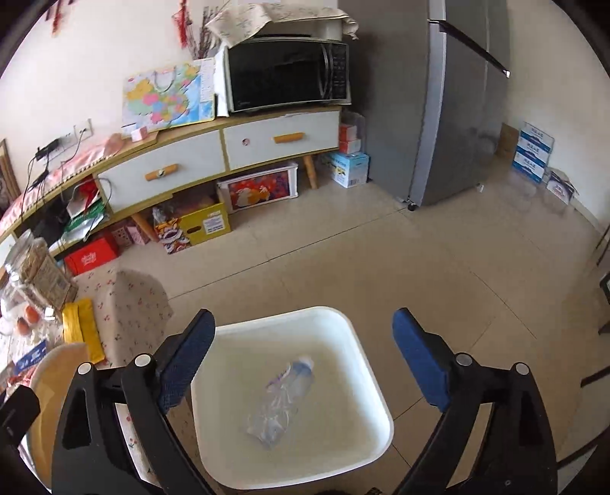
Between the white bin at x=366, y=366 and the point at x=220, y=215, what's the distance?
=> Roughly 73.2 cm in a straight line.
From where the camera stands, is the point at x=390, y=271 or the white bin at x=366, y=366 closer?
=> The white bin at x=366, y=366 is closer.
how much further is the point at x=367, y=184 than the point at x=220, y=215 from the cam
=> 31.8 cm, approximately.
